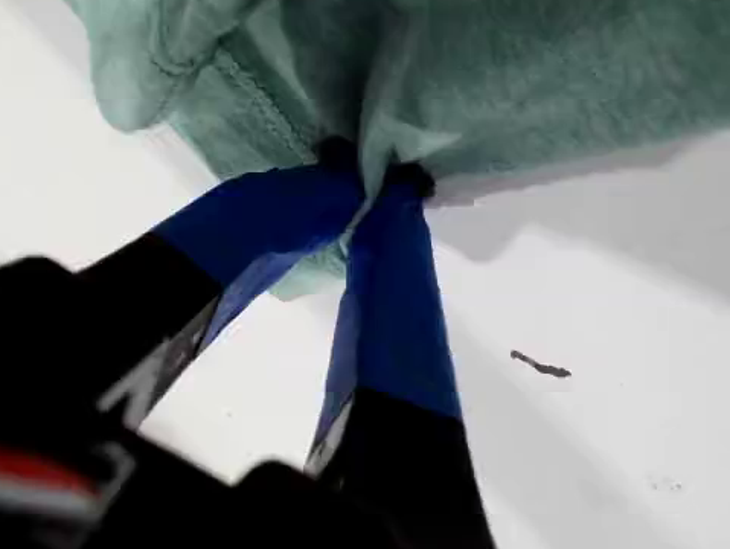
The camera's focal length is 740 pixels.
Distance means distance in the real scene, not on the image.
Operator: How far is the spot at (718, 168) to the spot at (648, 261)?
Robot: around 0.9 inches
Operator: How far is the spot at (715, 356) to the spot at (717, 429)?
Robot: around 0.8 inches
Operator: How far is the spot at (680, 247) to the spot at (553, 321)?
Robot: around 1.4 inches
